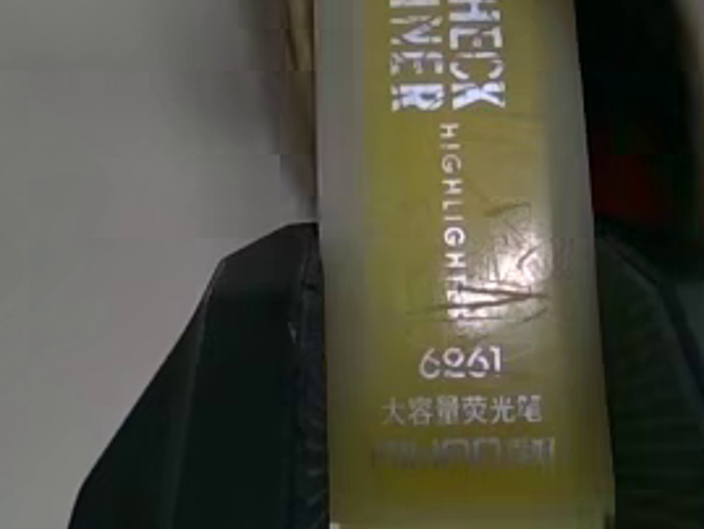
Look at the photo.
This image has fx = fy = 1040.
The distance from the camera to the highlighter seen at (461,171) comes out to 86 millimeters.
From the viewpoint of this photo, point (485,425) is 83 millimeters away.
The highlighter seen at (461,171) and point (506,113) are 6 millimeters apart.
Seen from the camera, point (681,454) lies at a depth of 68 millimeters.
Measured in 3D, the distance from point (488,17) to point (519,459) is 37 millimeters.
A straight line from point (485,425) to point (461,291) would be 11 millimeters long.
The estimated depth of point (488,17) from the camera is 88 millimeters.
